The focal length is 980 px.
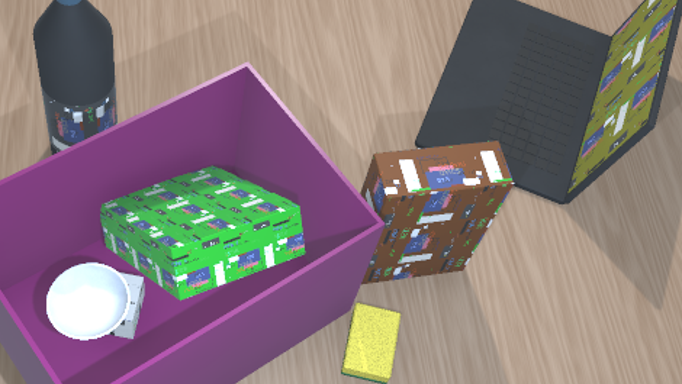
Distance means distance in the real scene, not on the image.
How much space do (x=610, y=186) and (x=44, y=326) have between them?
80.5 centimetres

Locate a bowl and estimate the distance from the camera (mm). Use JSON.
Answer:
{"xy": [87, 300], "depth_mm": 1132}

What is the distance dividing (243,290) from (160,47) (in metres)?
0.41

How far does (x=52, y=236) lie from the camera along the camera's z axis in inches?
45.75

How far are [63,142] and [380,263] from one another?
426 mm

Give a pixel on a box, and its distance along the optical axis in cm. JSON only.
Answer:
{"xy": [202, 231], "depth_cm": 106.7}

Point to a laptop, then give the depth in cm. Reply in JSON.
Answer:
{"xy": [556, 86], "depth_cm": 149.3}

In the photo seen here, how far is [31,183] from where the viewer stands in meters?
1.05

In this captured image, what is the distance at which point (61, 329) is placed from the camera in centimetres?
109.1

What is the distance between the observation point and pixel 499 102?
1460mm

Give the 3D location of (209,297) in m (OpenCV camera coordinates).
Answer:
(-0.165, 0.133, 1.224)

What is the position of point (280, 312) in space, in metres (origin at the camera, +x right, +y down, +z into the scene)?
(-0.066, 0.132, 1.070)

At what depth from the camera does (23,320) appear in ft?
3.83

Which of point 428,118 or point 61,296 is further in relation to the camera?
point 428,118

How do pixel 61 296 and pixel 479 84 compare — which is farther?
pixel 479 84

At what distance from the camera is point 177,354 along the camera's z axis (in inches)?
37.88

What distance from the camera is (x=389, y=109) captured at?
143.4 cm

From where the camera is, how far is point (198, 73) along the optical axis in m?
1.41

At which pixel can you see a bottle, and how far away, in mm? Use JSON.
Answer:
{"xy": [74, 65], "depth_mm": 1100}

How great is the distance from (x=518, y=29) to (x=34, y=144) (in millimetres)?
749
